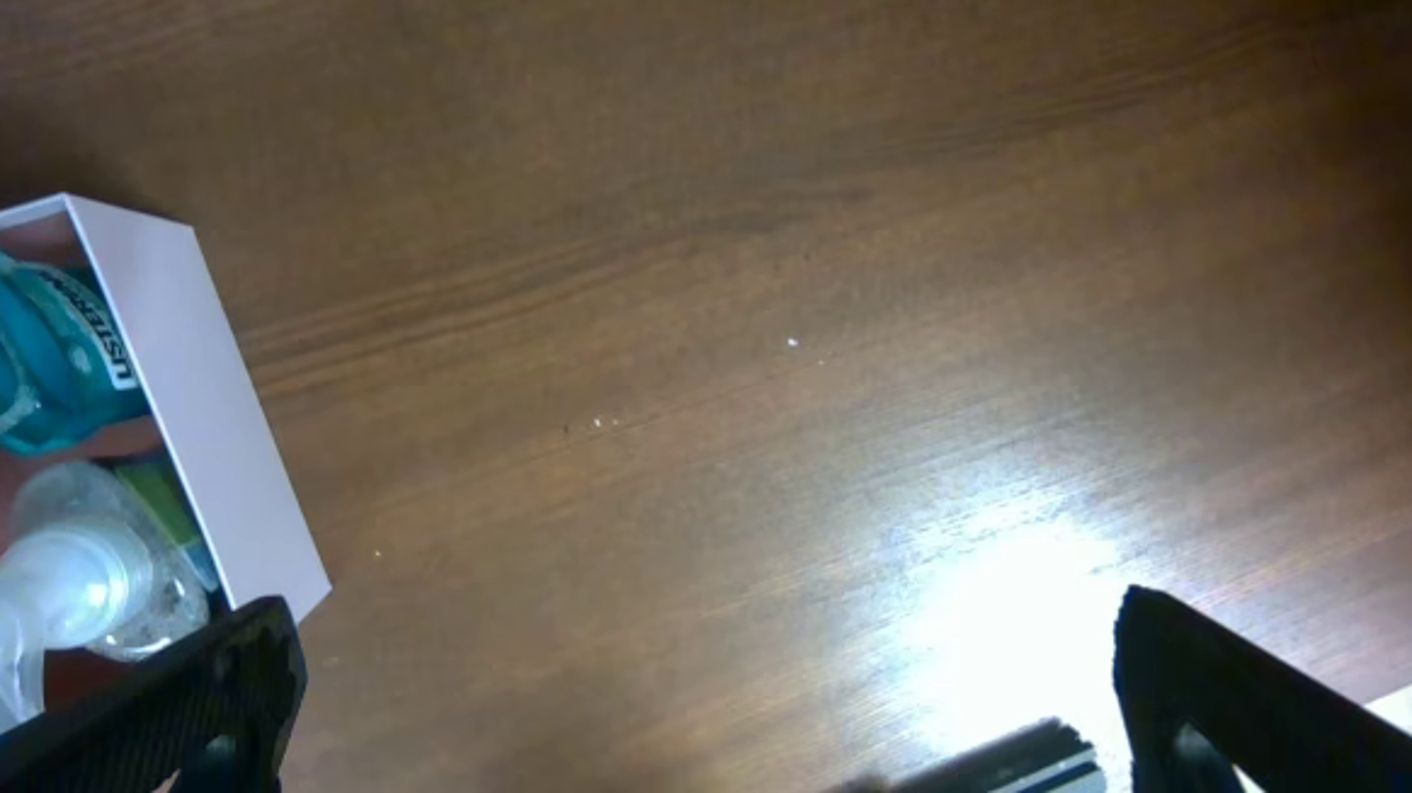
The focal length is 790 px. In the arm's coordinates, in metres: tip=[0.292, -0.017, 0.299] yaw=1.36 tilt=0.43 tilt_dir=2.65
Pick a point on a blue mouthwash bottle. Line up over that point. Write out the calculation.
Blue mouthwash bottle: pixel (20, 364)
Spot straight below the gripper: (607, 412)
Error right in the picture: about -0.189 m
Error up in the picture: about 0.028 m
Picture right, in the arm's axes = (cos(yaw), sin(yaw)) = (cos(1.36), sin(1.36)) = (0.209, 0.978)
Picture up, in the arm's axes = (-sin(yaw), cos(yaw)) = (-0.978, 0.209)
Move = error right * picture right + error up * picture up = -0.189 * (0.209, 0.978) + 0.028 * (-0.978, 0.209) = (-0.067, -0.179) m
New position = tip + move = (0.292, -0.017) + (-0.067, -0.179) = (0.225, -0.196) m
Distance to move = sqrt((-0.067)^2 + (-0.179)^2) = 0.191 m
Lined up before moving (within 0.02 m)? 0.191 >= 0.02, so no
